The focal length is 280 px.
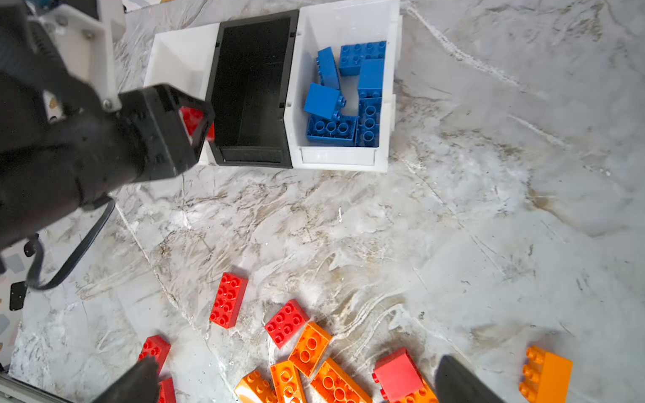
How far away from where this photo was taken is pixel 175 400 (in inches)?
14.91

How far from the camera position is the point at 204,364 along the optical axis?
38.0 cm

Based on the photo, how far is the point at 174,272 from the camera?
0.423 m

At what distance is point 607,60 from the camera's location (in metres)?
0.337

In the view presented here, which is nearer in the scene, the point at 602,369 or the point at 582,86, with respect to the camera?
the point at 602,369

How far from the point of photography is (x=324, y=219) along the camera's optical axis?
38.0 cm

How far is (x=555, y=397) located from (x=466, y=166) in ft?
0.722

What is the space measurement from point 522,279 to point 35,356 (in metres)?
0.771

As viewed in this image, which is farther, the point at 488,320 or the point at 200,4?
the point at 200,4

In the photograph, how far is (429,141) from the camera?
0.367 meters

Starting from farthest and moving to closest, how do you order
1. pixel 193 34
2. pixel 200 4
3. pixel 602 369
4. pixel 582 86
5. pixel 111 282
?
pixel 200 4
pixel 111 282
pixel 193 34
pixel 582 86
pixel 602 369

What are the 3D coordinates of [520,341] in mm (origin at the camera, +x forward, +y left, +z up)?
(302, -198, -133)

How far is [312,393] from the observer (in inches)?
13.31

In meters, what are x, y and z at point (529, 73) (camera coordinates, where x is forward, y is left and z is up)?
(0.355, -0.236, 0.137)

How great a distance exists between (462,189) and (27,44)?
37.5cm

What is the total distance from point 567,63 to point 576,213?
160 mm

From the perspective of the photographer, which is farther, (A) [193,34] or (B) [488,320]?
(A) [193,34]

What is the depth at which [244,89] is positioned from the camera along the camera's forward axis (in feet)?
1.468

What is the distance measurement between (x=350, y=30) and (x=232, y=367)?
0.446 metres

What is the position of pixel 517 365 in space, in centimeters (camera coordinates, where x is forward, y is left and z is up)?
(29.8, -19.4, -15.5)

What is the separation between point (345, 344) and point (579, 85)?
376mm

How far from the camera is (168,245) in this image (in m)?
0.436

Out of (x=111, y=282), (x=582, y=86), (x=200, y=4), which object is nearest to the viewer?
(x=582, y=86)
